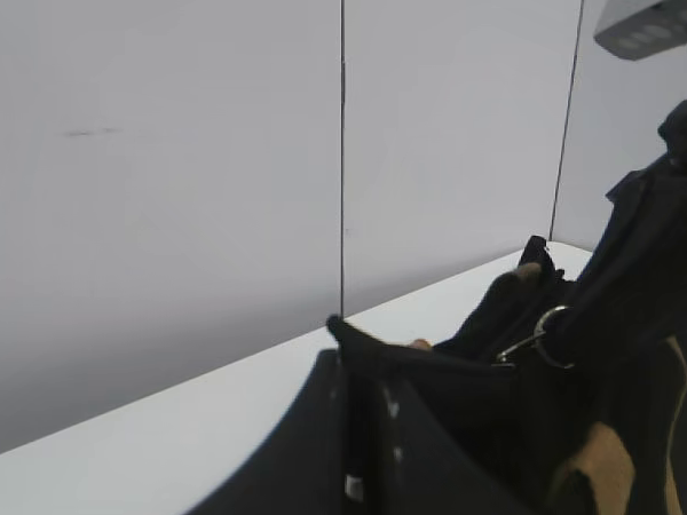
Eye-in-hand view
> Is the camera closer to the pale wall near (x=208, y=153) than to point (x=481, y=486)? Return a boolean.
False
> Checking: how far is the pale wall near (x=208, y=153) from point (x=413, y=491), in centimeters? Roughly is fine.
I get 50 centimeters.
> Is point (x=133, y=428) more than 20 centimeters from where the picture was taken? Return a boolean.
True
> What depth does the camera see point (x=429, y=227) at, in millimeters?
Its depth is about 735 millimeters.
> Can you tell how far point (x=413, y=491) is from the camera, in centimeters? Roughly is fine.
7 centimeters, roughly.
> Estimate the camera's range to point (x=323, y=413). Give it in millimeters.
Roughly 90 millimeters.
